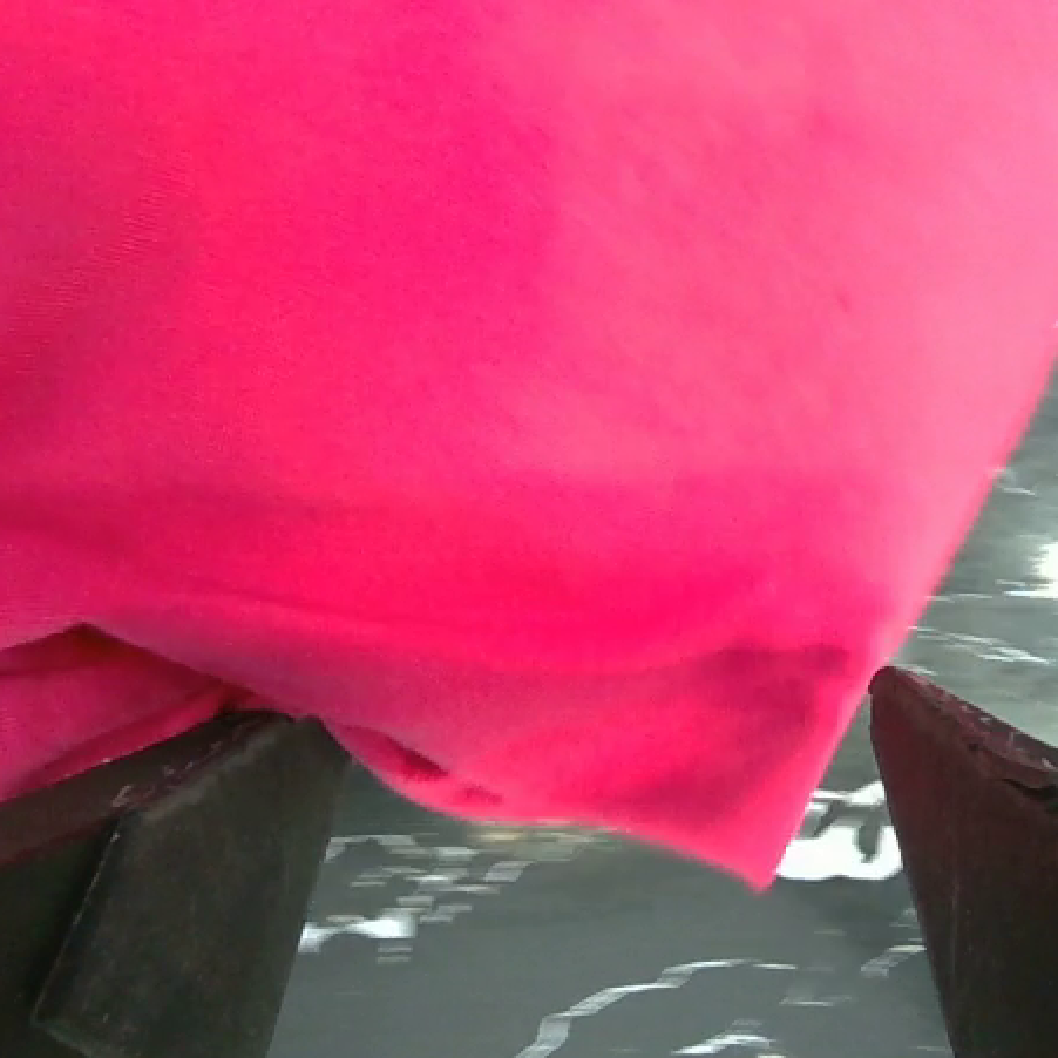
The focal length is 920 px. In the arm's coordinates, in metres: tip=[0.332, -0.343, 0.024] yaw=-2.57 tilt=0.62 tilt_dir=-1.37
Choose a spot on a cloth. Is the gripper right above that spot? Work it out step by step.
Cloth: at (510, 388)
Where the gripper would land: (608, 690)
Offset right in the image: about -0.018 m
Offset up in the image: about 0.051 m
Image right, in the arm's axes = (cos(yaw), sin(yaw)) = (cos(-2.57), sin(-2.57)) = (-0.841, -0.541)
Image up, in the arm's axes = (-sin(yaw), cos(yaw)) = (0.541, -0.841)
Move = offset right * image right + offset up * image up = -0.018 * (-0.841, -0.541) + 0.051 * (0.541, -0.841) = (0.043, -0.033) m
Target = tip + move = (0.332, -0.343) + (0.043, -0.033) = (0.375, -0.376) m
Length of the move = sqrt(0.043^2 + (-0.033)^2) = 0.054 m
Lined up (within 0.02 m)? 0.054 >= 0.02, so no
